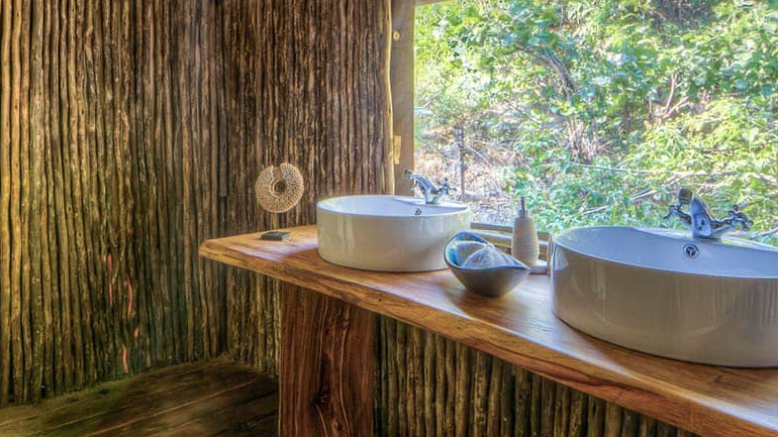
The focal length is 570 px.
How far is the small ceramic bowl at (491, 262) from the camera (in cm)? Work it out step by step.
Opposite edges: (446, 244), (514, 288)
True span ≈ 22.5 cm
Span in the image = √((514 − 446)² + (288 − 244)²) = 81 px
Depth = focal length × true span ÷ span in the image = 570 × 22.5 ÷ 81 = 158.3 cm
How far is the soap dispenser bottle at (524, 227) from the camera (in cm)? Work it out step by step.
Opposite edges: (524, 198), (518, 260)
True span ≈ 21.2 cm
Span in the image = √((524 − 518)² + (260 − 198)²) = 62 px
Depth = focal length × true span ÷ span in the image = 570 × 21.2 ÷ 62 = 194.9 cm
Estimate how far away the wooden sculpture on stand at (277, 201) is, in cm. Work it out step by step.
Opposite edges: (278, 164), (283, 241)
True span ≈ 35.6 cm
Span in the image = √((283 − 278)² + (241 − 164)²) = 77 px
Depth = focal length × true span ÷ span in the image = 570 × 35.6 ÷ 77 = 263.5 cm
